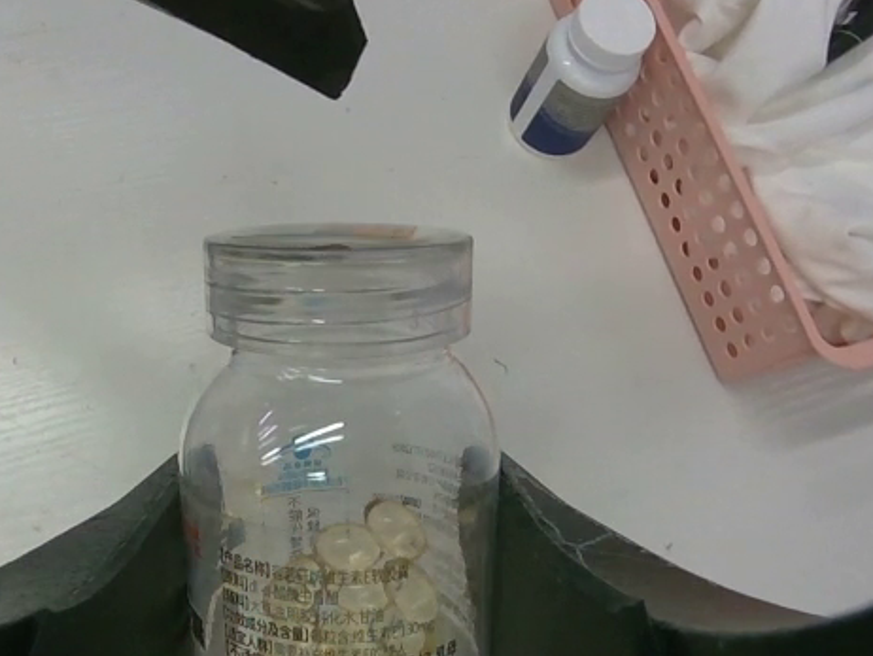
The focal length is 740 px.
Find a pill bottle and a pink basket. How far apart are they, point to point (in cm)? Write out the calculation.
Pill bottle: pixel (586, 65), depth ~ 35.6 cm
Pink basket: pixel (751, 314), depth ~ 36.0 cm
Difference across the image ~ 14.6 cm
Depth difference = 36.0 - 35.6 = 0.4 cm
Straight-line distance = sqrt(difference across the image**2 + depth difference**2) = sqrt(14.6**2 + 0.4**2) = 14.6 cm
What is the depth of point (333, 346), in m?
0.093
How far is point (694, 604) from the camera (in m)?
0.071
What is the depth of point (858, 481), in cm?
40.0
